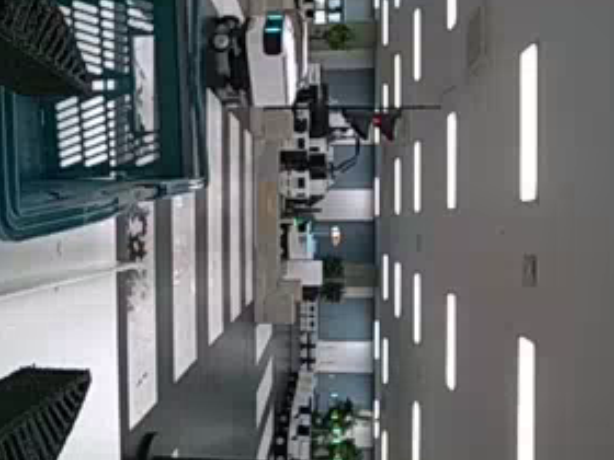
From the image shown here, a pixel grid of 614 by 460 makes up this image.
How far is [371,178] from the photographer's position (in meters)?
12.983

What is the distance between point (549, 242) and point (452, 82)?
3.321 meters

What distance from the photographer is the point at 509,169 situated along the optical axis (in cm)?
453.0

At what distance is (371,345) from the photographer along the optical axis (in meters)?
12.864

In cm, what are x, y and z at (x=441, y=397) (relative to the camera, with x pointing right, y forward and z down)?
(190.4, 691.7, 239.5)

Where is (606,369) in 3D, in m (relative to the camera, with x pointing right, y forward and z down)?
(1.798, 3.001, 0.843)

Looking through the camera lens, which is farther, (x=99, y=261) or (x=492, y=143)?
(x=492, y=143)

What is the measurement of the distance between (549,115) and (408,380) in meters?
6.604

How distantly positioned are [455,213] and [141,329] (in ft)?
15.598

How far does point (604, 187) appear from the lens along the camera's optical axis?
3034mm

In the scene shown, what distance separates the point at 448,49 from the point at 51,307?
23.012 ft

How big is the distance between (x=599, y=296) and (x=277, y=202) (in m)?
5.275

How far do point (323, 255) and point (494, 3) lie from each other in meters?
8.879

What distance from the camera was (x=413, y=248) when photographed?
9.055 metres

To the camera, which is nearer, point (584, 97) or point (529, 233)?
point (584, 97)

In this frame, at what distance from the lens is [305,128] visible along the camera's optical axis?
926.8 cm

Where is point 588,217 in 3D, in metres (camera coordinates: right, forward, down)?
(1.810, 3.211, -0.077)

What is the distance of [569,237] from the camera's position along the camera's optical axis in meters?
3.457

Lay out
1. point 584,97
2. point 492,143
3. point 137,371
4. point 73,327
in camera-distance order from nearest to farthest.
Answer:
1. point 73,327
2. point 137,371
3. point 584,97
4. point 492,143

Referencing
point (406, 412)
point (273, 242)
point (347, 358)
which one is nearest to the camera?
point (273, 242)

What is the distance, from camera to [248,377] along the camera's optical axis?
20.138 ft

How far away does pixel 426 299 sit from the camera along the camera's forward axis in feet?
26.015

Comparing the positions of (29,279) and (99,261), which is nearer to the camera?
(29,279)
